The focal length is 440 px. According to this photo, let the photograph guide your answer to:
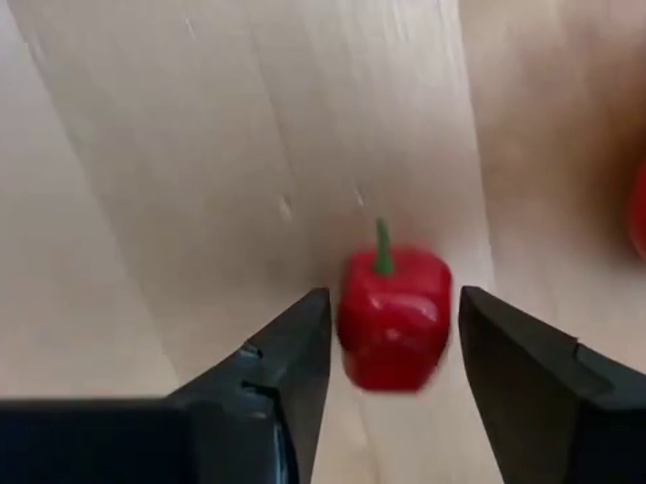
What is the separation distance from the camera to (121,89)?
0.099 meters

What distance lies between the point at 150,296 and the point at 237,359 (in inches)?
2.06

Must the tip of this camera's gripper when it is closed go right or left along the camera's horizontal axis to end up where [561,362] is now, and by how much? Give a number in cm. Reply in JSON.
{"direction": "right", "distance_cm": 2.0}

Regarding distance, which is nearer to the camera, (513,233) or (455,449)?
(513,233)

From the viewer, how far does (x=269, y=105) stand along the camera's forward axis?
0.102m

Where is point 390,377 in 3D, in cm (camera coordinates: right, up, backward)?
(1.6, -3.1, -10.0)

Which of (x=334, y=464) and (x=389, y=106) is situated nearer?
(x=389, y=106)

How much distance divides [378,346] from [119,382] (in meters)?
0.073

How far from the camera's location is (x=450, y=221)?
112 millimetres

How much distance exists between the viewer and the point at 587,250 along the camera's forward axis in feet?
0.382

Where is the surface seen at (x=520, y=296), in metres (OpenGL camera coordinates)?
(0.055, -0.015, -0.119)

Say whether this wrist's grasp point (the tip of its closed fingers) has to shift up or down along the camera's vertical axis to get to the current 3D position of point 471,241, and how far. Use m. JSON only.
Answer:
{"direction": "up", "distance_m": 0.019}

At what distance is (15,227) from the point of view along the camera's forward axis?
107 mm

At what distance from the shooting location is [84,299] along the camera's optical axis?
0.113 m

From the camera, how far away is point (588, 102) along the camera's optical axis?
0.344 ft

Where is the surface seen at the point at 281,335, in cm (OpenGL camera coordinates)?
(-0.7, -1.7, -8.0)

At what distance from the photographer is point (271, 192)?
0.353 feet

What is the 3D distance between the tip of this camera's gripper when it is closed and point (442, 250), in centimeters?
2.3

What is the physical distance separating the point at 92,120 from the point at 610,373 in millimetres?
112

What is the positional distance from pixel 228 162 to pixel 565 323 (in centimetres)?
10.4

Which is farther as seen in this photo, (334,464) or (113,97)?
(334,464)

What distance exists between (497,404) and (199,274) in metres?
0.075

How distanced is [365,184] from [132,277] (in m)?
0.063

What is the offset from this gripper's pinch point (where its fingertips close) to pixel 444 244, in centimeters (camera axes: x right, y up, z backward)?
(1.5, 1.9, -0.5)

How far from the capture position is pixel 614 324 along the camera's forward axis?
0.406ft
